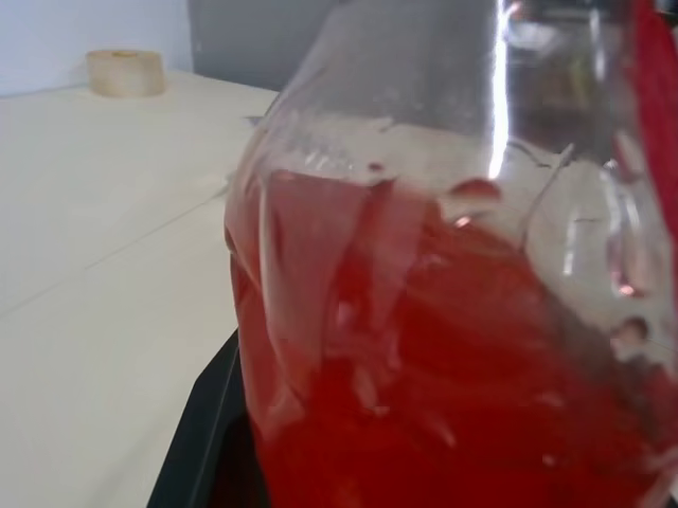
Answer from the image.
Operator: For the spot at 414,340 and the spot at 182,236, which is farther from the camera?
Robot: The spot at 182,236
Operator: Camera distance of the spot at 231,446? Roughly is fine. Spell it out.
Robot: Six centimetres
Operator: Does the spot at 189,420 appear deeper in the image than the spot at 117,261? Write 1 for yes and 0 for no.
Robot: 0
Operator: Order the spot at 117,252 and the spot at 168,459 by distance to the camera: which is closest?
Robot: The spot at 168,459
